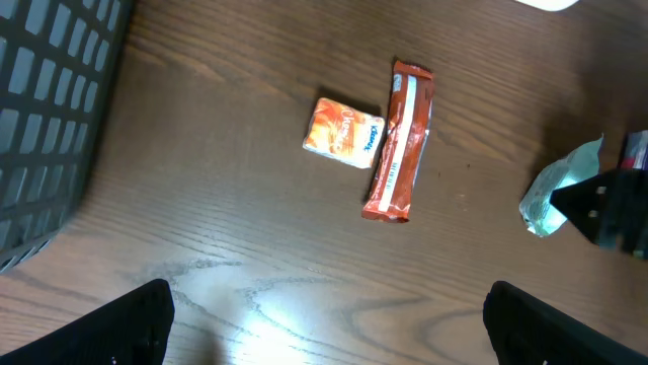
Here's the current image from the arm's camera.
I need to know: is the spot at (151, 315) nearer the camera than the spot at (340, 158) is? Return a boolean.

True

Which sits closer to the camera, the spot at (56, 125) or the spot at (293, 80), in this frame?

The spot at (56, 125).

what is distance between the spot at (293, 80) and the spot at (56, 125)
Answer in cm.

Roughly 21.1 cm.

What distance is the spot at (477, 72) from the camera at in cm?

Roughly 38.2 cm.

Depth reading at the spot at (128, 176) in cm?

Roughly 33.6 cm.

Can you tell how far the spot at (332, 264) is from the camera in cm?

Roughly 37.1 cm.

